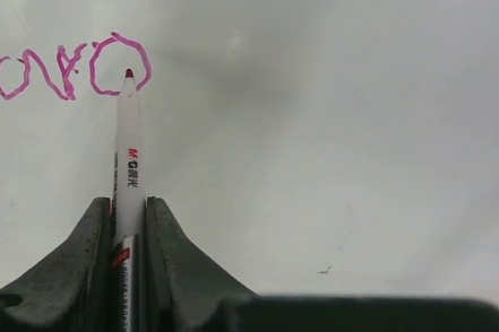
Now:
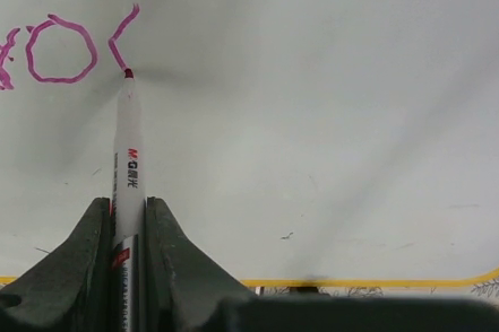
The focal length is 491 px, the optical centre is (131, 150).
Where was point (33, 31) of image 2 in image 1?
[97, 46]
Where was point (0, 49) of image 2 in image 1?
[68, 61]
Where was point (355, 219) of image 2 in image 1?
[396, 256]
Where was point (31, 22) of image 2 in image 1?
[96, 38]
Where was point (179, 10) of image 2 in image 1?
[225, 32]
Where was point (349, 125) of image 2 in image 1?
[384, 152]
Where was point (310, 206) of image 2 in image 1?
[349, 238]
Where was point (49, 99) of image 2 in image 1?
[105, 112]
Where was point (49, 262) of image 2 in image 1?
on the gripper
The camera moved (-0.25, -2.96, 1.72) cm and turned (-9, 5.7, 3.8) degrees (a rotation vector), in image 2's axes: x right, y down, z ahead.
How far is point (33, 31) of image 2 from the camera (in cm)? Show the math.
In image 1: (97, 46)
Lens distortion: small
Corrected for the turn = (97, 46) rotated by (9, -5.7, -3.8) degrees = (35, -36)
Shift in y = -36 - 31 = -67 px
Pixels from centre = -36 - 150 = -186 px
Depth = (focal length * move down - pixels from centre * move ahead) / shift = (491 * (-2.96) - (-186) * 1.72) / (-67) = (-1453.36 - (-319.92)) / (-67) = -1133.44 / (-67) = 16.9 cm
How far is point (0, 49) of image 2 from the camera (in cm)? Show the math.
In image 1: (68, 61)
Lens distortion: small
Corrected for the turn = (68, 61) rotated by (9, -5.7, -3.8) degrees = (5, -18)
Shift in y = -18 - 49 = -67 px
Pixels from centre = -18 - 150 = -168 px
Depth = (focal length * move down - pixels from centre * move ahead) / shift = (491 * (-2.96) - (-168) * 1.72) / (-67) = (-1453.36 - (-288.96)) / (-67) = -1164.4 / (-67) = 17.4 cm
